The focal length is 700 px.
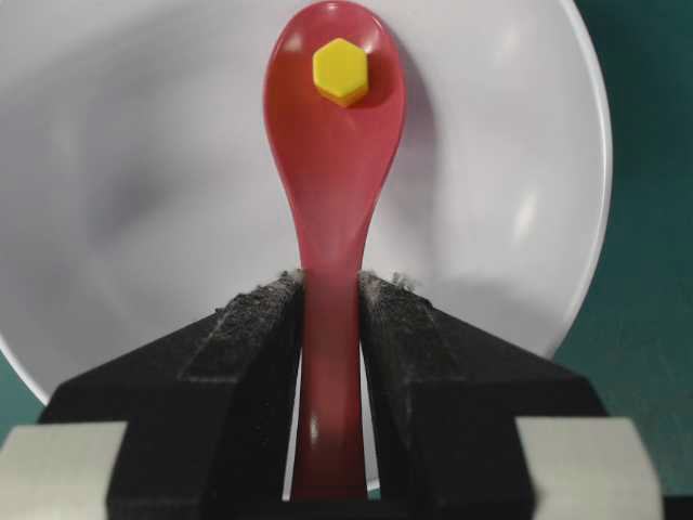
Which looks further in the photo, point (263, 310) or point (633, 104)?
point (633, 104)

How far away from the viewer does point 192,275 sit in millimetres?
213

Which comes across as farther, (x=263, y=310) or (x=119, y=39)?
(x=119, y=39)

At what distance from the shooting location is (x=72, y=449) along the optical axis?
76mm

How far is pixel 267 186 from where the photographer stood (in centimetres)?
21.6

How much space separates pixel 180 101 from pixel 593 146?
119 mm

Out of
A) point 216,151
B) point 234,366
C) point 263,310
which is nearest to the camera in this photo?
point 234,366

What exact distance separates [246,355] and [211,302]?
116 millimetres

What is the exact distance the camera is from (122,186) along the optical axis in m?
0.21

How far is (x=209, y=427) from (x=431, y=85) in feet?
0.46

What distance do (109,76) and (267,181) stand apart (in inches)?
2.11

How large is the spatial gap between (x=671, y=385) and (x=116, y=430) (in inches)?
7.55

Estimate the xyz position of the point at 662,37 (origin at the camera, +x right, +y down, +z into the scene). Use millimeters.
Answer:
(100, -73, 220)

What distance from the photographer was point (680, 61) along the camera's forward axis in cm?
21.9

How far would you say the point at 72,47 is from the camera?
7.25 inches

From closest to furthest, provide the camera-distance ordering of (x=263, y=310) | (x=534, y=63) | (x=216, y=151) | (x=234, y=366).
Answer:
(x=234, y=366)
(x=263, y=310)
(x=534, y=63)
(x=216, y=151)

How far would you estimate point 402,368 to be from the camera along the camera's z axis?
3.81 inches

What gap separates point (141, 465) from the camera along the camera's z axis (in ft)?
0.25

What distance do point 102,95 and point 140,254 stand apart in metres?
0.05

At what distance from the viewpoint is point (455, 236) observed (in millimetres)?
198

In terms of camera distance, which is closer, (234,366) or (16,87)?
(234,366)

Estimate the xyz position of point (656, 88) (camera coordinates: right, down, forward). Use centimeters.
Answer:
(9.9, -5.7, 22.0)

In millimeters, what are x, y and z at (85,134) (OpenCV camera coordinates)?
(-72, -38, 196)
